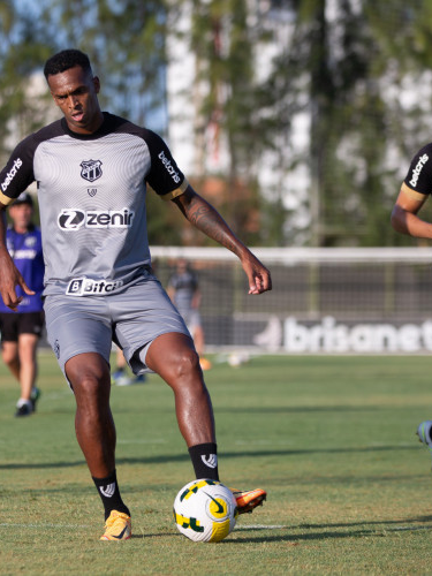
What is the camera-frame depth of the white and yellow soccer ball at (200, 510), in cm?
1085.9
